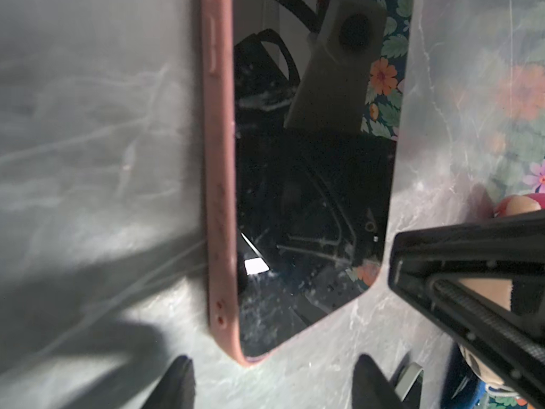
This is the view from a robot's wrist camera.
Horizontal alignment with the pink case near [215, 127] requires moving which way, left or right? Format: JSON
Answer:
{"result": "left"}
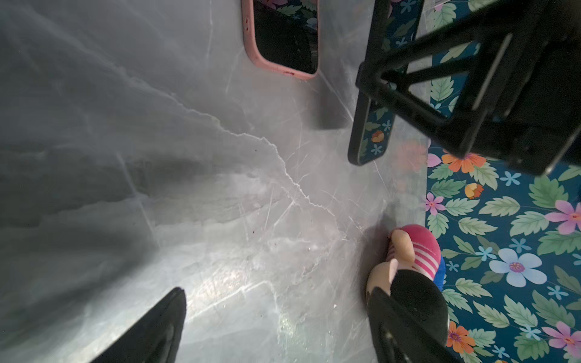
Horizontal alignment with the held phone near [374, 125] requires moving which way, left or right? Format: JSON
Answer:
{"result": "right"}
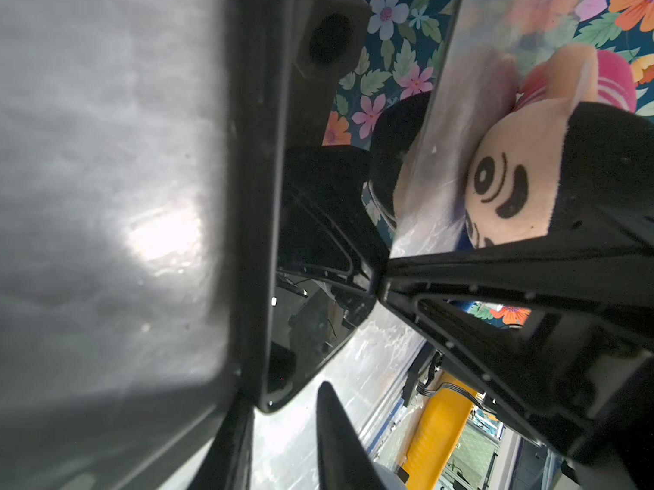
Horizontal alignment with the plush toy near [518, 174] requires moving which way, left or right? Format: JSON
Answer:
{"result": "right"}
